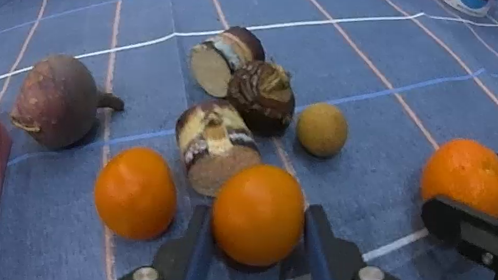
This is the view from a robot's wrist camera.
With x growing to the right, is centre_x minus the purple beet-like root's x greater than zero? Return JSON.
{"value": "yes"}
Suppose someone at the camera is told the small round tan fruit at pixel (321, 128) is leftward of the purple beet-like root. Were they told the truth? Return JSON.
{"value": "no"}
